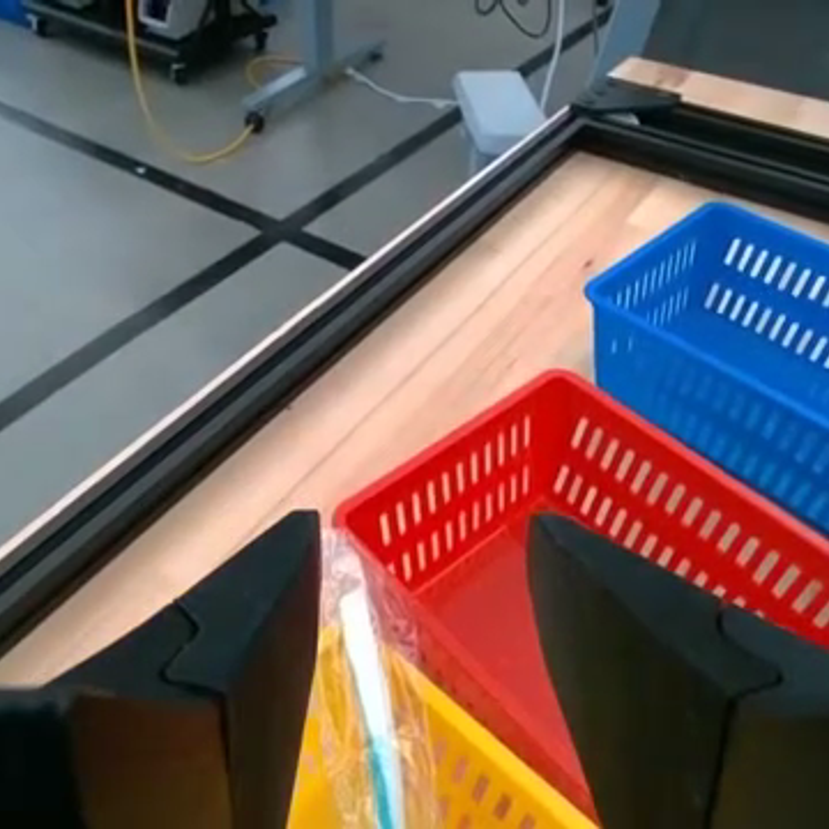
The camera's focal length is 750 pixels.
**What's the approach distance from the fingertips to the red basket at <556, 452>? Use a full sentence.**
The red basket at <556, 452> lies ahead of the gripper tips, along the gripper axis, by 0.174 metres.

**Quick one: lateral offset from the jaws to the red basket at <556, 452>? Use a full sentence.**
The left/right gap between the gripper fingers and the red basket at <556, 452> measures 0.065 metres to the right.

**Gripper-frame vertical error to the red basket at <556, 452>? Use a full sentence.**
The gripper's vertical error to the red basket at <556, 452>, expressed in its own frame, is 0.055 metres down.

